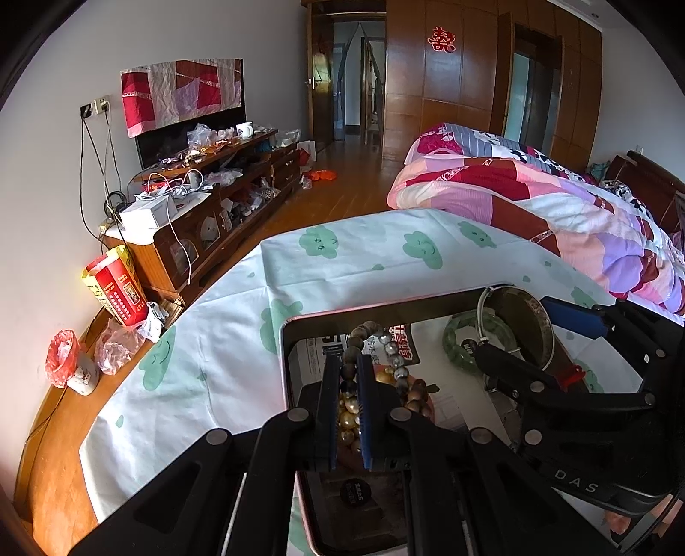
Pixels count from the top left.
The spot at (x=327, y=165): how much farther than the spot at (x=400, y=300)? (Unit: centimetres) About 233 cm further away.
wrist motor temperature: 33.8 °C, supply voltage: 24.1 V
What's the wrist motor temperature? The wrist motor temperature is 33.8 °C.
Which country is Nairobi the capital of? Kenya
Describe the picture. A black gripper reaches over a tray of beaded bracelets and bangles on a cloth with green cartoon shapes, in a bedroom with a bed, a partly covered TV and a cluttered wooden stand.
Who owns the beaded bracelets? The photo can't tell me who owns them.
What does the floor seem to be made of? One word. Wood
